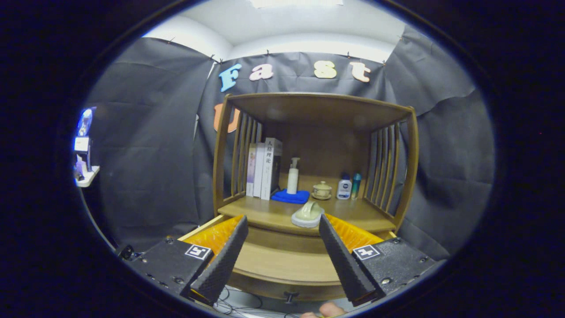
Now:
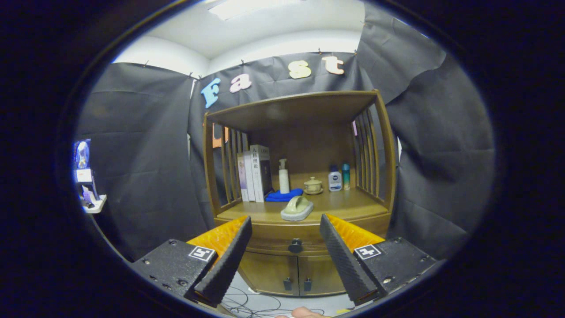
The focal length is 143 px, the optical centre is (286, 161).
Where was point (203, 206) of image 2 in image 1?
[199, 191]
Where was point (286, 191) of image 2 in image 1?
[293, 191]
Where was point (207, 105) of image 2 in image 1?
[223, 89]
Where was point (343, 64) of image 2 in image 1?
[370, 72]
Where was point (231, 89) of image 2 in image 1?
[251, 77]
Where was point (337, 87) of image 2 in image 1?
[360, 94]
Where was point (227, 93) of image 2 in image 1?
[246, 80]
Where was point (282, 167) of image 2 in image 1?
[294, 166]
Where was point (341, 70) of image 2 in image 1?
[367, 78]
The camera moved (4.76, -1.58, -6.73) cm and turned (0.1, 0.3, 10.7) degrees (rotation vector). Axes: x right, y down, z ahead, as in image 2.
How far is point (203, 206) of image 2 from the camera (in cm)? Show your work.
In image 1: (199, 191)
Lens distortion: too large to triangulate
Depth by eye ≈ 113.0 cm
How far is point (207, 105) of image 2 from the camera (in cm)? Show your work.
In image 1: (223, 89)
Lens distortion: too large to triangulate
Depth by eye ≈ 124.8 cm
